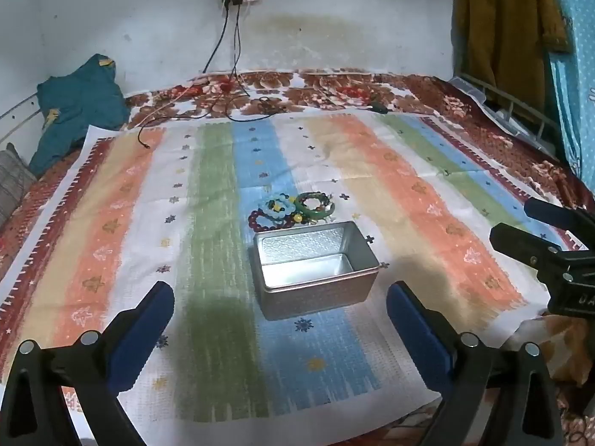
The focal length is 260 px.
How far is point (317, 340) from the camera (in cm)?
27.8
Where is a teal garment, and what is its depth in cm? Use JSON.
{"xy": [87, 97], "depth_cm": 74.5}
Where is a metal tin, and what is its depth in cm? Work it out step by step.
Location: (314, 268)
Endpoints: (310, 225), (322, 310)
Apparent span = sqrt((322 - 310)^2 + (310 - 225)^2) = 86 px
True span ≈ 11.2 cm
Distance = focal length * true span / apparent span = 260 * 11.2 / 86 = 33.9 cm
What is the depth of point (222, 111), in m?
0.854
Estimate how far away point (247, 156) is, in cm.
61.9
